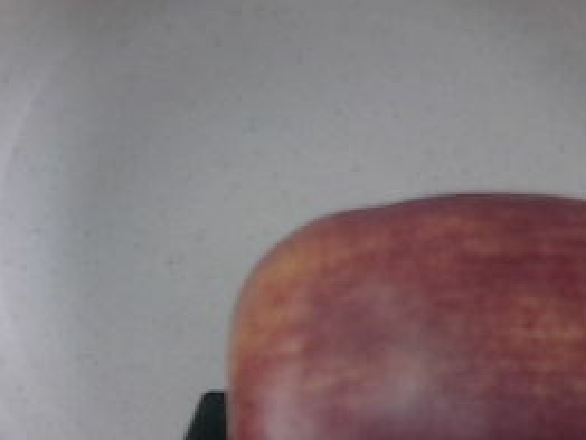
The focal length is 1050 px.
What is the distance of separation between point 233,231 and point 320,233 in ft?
0.267

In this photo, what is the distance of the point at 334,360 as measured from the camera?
0.381ft

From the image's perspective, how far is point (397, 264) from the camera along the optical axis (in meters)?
0.122

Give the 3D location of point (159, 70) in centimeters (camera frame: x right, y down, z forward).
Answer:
(-2.5, -2.8, 19.9)

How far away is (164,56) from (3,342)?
72mm

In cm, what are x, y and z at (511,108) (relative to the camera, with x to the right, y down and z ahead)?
(4.1, -2.1, 19.5)

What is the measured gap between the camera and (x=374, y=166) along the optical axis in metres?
0.204

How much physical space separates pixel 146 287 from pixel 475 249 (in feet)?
0.368

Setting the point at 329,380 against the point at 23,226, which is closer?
the point at 329,380

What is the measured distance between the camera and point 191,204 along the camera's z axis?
0.694 ft

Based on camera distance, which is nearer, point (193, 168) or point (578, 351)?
point (578, 351)

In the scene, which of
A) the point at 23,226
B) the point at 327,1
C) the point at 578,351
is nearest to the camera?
the point at 578,351

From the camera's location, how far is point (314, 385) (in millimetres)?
116

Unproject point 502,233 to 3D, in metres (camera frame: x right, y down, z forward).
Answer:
(0.025, 0.002, 0.123)

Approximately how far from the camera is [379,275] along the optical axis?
12.1cm

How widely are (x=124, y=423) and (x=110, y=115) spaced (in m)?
0.071

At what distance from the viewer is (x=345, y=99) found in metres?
0.198

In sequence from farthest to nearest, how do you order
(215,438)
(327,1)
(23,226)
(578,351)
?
(23,226) → (327,1) → (215,438) → (578,351)

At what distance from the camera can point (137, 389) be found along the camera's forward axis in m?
0.230

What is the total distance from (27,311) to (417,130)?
0.089 metres

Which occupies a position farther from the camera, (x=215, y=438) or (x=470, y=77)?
(x=470, y=77)

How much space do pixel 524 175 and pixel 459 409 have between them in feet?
0.326

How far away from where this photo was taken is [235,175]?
0.208 m
